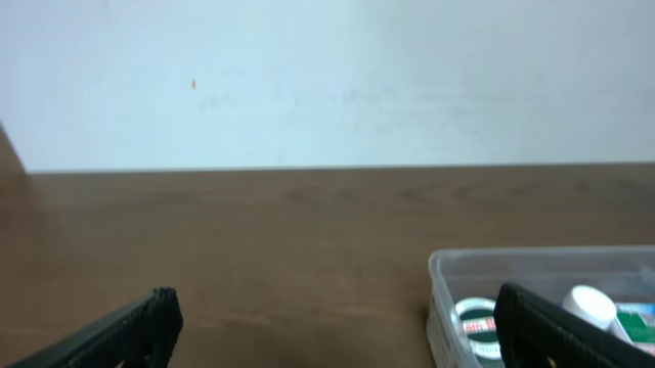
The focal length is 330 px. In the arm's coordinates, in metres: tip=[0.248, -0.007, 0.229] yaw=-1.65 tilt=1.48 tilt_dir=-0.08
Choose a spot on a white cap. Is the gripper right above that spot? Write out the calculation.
White cap: pixel (587, 303)
Spot straight below the gripper: below the picture
Error right in the picture ≈ 0.195 m
Error up in the picture ≈ 0.099 m
Picture right, in the arm's axes = (cos(yaw), sin(yaw)) = (cos(-1.65), sin(-1.65)) = (-0.079, -0.997)
Picture up, in the arm's axes = (-sin(yaw), cos(yaw)) = (0.997, -0.079)
Move = error right × picture right + error up × picture up = 0.195 × (-0.079, -0.997) + 0.099 × (0.997, -0.079) = (0.083, -0.202) m
Target = tip + move = (0.248, -0.007) + (0.083, -0.202) = (0.331, -0.209) m
Length of the move = √(0.083² + (-0.202)²) = 0.218 m
Lined up (within 0.02 m)? 0.218 ≥ 0.02, so no
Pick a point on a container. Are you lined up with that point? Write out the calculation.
Container: pixel (615, 269)
Spot straight below the gripper: below the picture
Error right in the picture ≈ 0.296 m
Error up in the picture ≈ 0.178 m
Picture right, in the arm's axes = (cos(yaw), sin(yaw)) = (cos(-1.65), sin(-1.65)) = (-0.079, -0.997)
Picture up, in the arm's axes = (-sin(yaw), cos(yaw)) = (0.997, -0.079)
Move = error right × picture right + error up × picture up = 0.296 × (-0.079, -0.997) + 0.178 × (0.997, -0.079) = (0.154, -0.309) m
Target = tip + move = (0.248, -0.007) + (0.154, -0.309) = (0.402, -0.316) m
Length of the move = √(0.154² + (-0.309)²) = 0.345 m
Lined up (within 0.02 m)? 0.345 ≥ 0.02, so no
